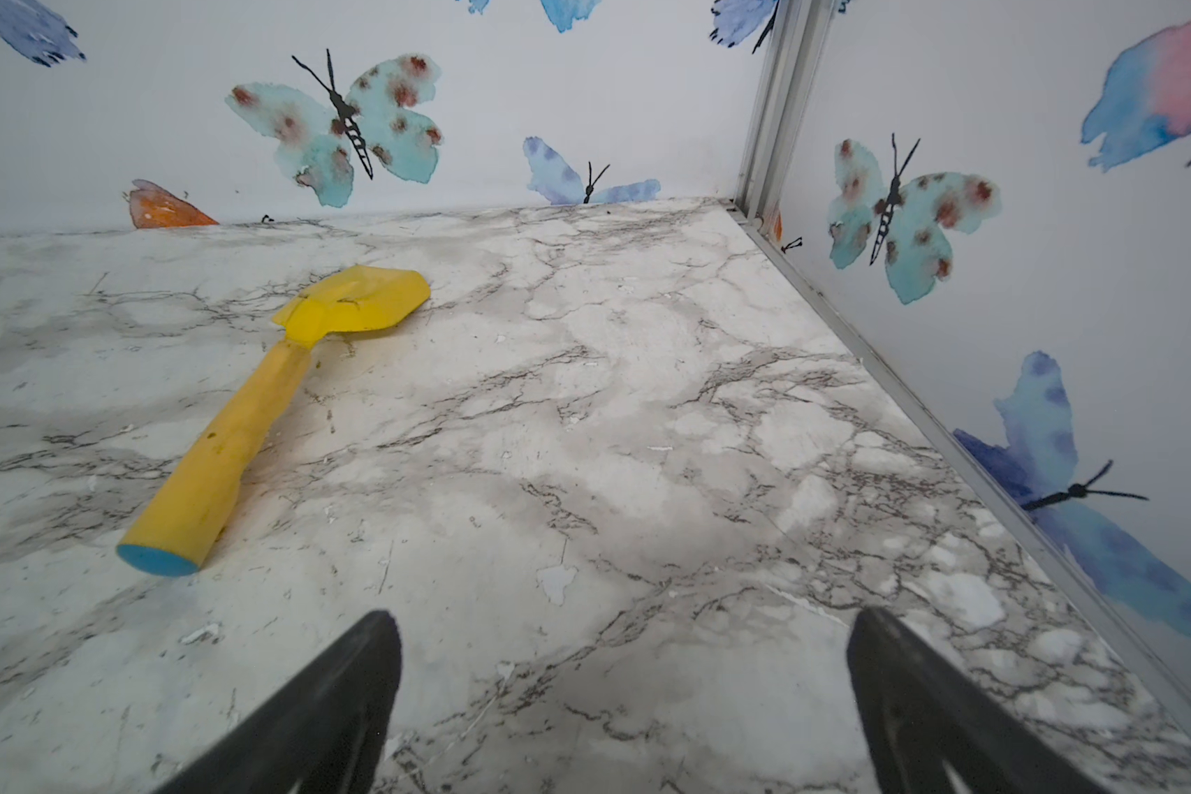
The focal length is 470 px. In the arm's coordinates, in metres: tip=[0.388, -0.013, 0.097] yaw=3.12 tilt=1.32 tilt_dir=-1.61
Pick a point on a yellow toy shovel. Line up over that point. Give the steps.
Yellow toy shovel: at (265, 404)
Spot straight below the gripper: (595, 758)
Offset right in the picture: about -0.154 m
Offset up in the picture: about 0.110 m
Picture right, in the arm's axes = (cos(yaw), sin(yaw)) = (cos(3.12), sin(3.12)) = (-1.000, 0.022)
Picture up, in the arm's axes = (-sin(yaw), cos(yaw)) = (-0.022, -1.000)
Move = offset right * picture right + offset up * picture up = -0.154 * (-1.000, 0.022) + 0.110 * (-0.022, -1.000) = (0.152, -0.113) m
New position = tip + move = (0.388, -0.013) + (0.152, -0.113) = (0.540, -0.126) m
Length of the move = sqrt(0.152^2 + (-0.113)^2) = 0.189 m
Lined up before the move (within 0.02 m)? 0.189 >= 0.02, so no
